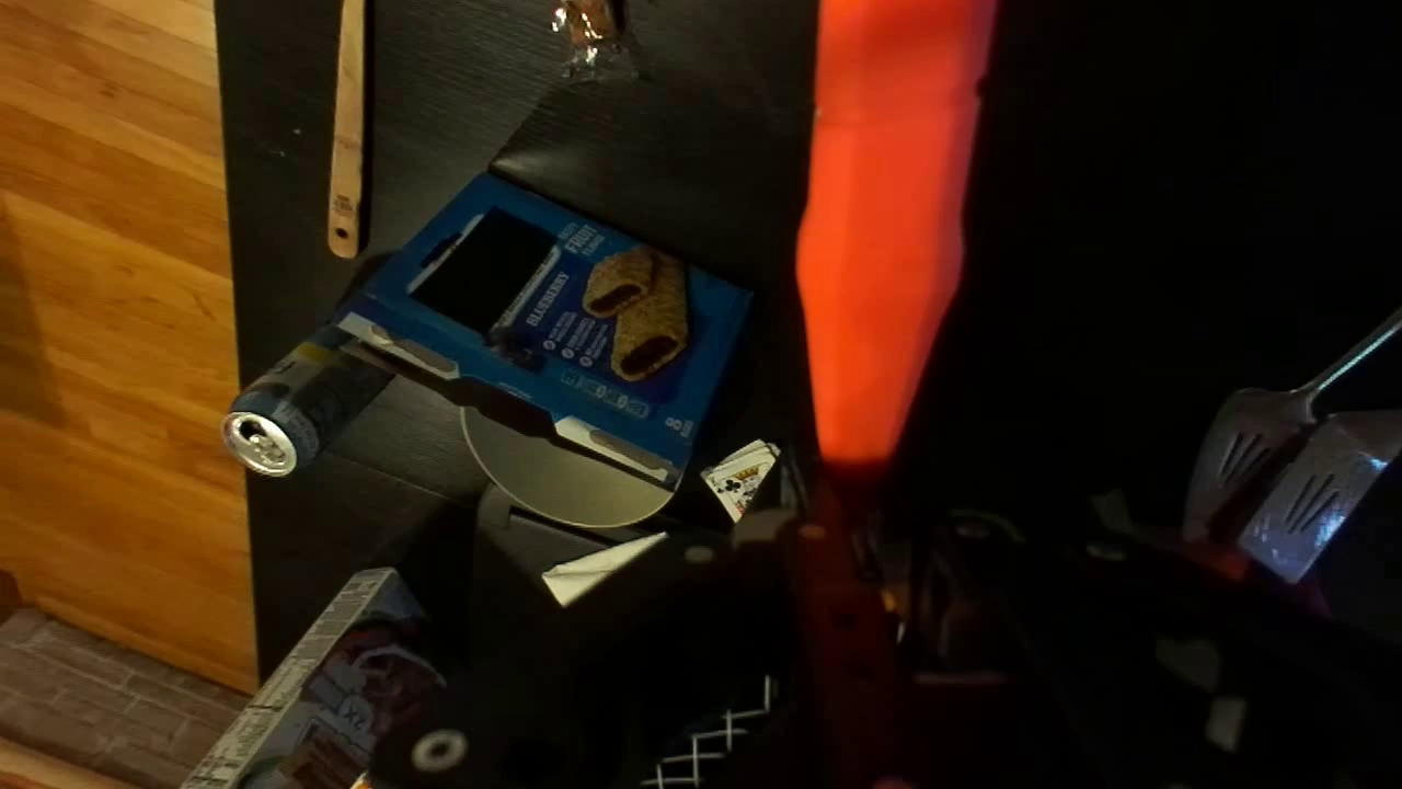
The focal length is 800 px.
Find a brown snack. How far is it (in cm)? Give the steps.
Position in the image: (650, 330)
Opposite edges: (628, 308), (687, 337)
Size in pixels = √((687 − 628)² + (337 − 308)²) = 66 px
True size ≈ 4.0 cm
Depth = focal length × true size ÷ size in pixels = 800 × 4.0 ÷ 66 = 48.5 cm
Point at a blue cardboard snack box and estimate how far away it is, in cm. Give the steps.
Position in the image: (528, 302)
Opposite edges: (404, 246), (713, 393)
Size in pixels = √((713 − 404)² + (393 − 246)²) = 342 px
True size ≈ 19.9 cm
Depth = focal length × true size ÷ size in pixels = 800 × 19.9 ÷ 342 = 46.5 cm
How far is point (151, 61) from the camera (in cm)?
146.7
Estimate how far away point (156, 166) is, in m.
1.609
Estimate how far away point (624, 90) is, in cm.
48.8
